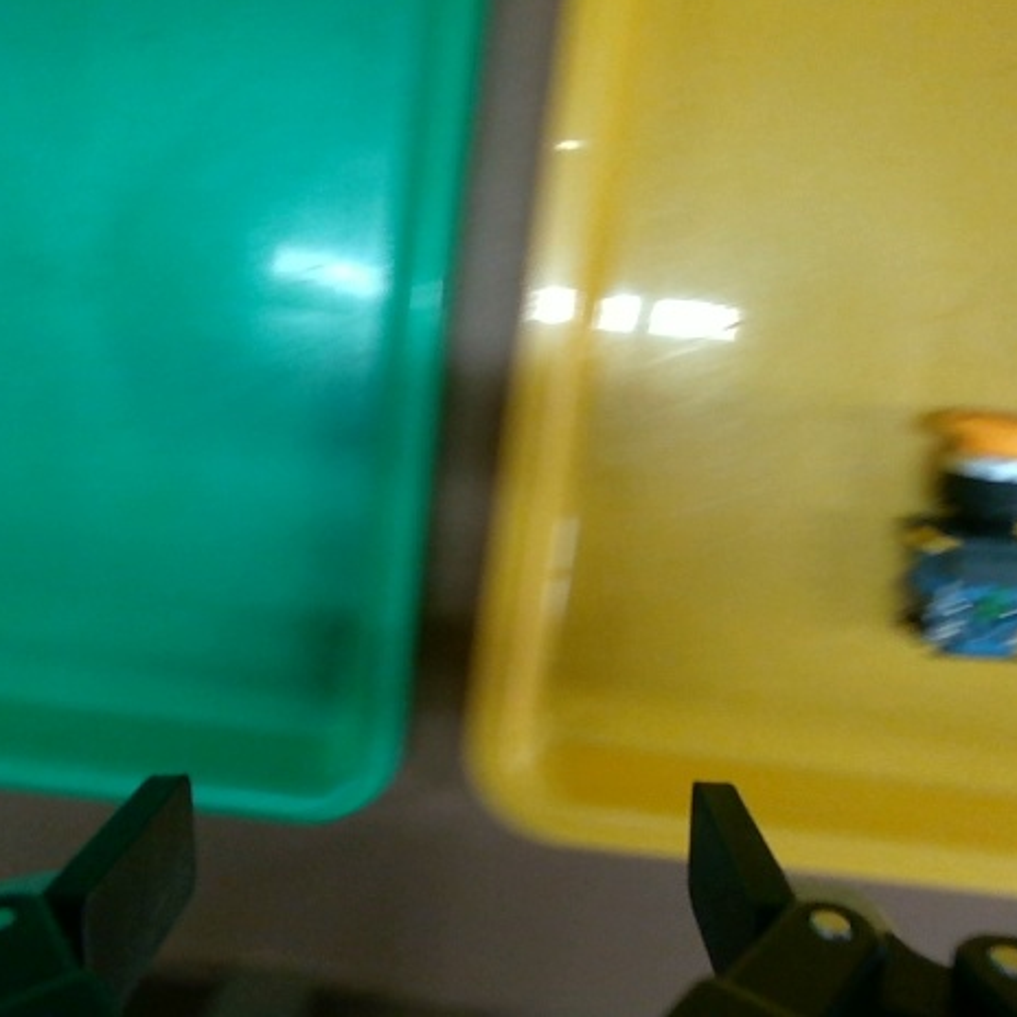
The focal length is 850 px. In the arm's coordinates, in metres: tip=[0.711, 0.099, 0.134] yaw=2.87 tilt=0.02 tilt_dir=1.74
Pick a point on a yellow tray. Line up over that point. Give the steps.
Yellow tray: at (853, 200)
Going straight down, the gripper lands at: (467, 615)
Error right in the image ≈ 0.127 m
Error up in the image ≈ 0.138 m
Image right, in the arm's axes = (cos(yaw), sin(yaw)) = (cos(2.87), sin(2.87)) = (-0.963, 0.268)
Image up, in the arm's axes = (-sin(yaw), cos(yaw)) = (-0.268, -0.963)
Move = error right × image right + error up × image up = 0.127 × (-0.963, 0.268) + 0.138 × (-0.268, -0.963) = (-0.159, -0.099) m
Target = tip + move = (0.711, 0.099) + (-0.159, -0.099) = (0.552, 0.000) m
Distance to move = √((-0.159)² + (-0.099)²) = 0.187 m
Lined up before moving (within 0.02 m)? 0.187 ≥ 0.02, so no
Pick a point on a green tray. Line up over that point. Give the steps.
Green tray: at (128, 215)
Going straight down, the gripper lands at: (467, 615)
Error right in the image ≈ -0.107 m
Error up in the image ≈ 0.135 m
Image right, in the arm's axes = (cos(yaw), sin(yaw)) = (cos(2.87), sin(2.87)) = (-0.963, 0.268)
Image up, in the arm's axes = (-sin(yaw), cos(yaw)) = (-0.268, -0.963)
Move = error right × image right + error up × image up = -0.107 × (-0.963, 0.268) + 0.135 × (-0.268, -0.963) = (0.067, -0.159) m
Target = tip + move = (0.711, 0.099) + (0.067, -0.159) = (0.778, -0.060) m
Distance to move = √(0.067² + (-0.159)²) = 0.173 m
Lined up before moving (within 0.02 m)? 0.173 ≥ 0.02, so no
